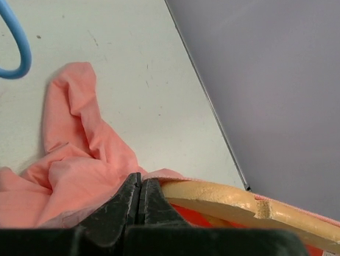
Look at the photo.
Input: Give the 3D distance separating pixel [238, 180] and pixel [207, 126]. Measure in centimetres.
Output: Around 16.1 centimeters.
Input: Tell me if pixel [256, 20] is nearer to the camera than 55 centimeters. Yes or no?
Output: No
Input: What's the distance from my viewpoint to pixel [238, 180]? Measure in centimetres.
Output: 74.0 centimeters.
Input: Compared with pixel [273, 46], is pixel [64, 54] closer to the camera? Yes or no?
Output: Yes
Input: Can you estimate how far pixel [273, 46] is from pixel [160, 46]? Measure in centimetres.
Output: Looks like 26.5 centimeters.
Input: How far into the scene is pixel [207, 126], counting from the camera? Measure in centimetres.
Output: Depth: 72.2 centimeters.
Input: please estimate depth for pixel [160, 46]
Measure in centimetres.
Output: The camera is 69.2 centimeters from pixel [160, 46].
